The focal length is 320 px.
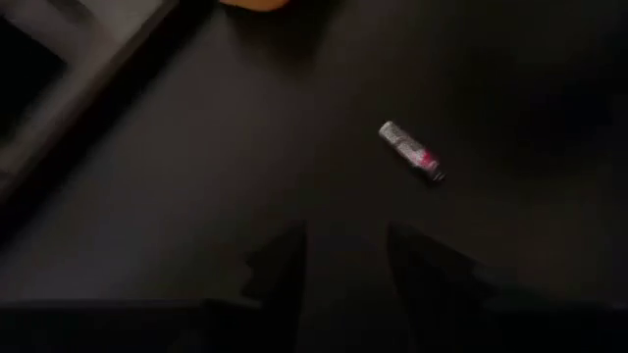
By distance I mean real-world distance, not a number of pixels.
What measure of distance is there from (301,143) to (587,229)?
15.5cm

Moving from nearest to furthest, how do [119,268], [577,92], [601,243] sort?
[601,243] → [577,92] → [119,268]

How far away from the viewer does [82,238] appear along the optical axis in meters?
0.236

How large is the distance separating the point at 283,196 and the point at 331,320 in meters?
0.077

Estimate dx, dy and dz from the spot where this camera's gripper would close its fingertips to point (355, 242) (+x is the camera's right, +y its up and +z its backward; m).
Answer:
(0.011, -0.015, -0.064)

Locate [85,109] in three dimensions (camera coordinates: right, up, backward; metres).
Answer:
(-0.196, 0.060, -0.268)

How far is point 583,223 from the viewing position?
14.5 centimetres

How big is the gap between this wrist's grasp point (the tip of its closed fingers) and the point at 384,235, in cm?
6.7

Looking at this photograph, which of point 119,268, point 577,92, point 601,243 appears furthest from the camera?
point 119,268

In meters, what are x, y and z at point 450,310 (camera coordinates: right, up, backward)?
(0.028, -0.027, -0.065)

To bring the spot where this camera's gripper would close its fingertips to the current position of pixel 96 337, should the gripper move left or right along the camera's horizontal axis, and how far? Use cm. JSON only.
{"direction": "left", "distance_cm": 3.5}

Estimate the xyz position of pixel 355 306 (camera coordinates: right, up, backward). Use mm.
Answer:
(20, -65, -162)

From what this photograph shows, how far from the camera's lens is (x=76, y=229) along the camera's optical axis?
24.1 cm

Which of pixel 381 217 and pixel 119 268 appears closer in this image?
pixel 381 217

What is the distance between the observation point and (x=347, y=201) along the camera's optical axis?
0.604ft

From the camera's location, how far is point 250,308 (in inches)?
2.02

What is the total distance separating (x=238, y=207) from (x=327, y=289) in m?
0.078

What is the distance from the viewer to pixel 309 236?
0.183 metres

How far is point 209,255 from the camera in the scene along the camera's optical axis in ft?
0.651

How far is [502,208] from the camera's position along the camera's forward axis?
15.8 centimetres

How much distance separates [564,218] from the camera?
0.484 feet

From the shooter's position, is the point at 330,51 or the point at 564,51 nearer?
the point at 564,51

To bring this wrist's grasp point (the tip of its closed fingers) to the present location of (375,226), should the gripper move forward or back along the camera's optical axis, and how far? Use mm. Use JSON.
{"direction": "forward", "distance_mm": 64}

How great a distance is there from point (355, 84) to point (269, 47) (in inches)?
3.38

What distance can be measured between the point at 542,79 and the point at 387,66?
0.089m

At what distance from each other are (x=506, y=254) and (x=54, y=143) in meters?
0.335

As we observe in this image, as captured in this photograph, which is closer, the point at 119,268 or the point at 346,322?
the point at 346,322
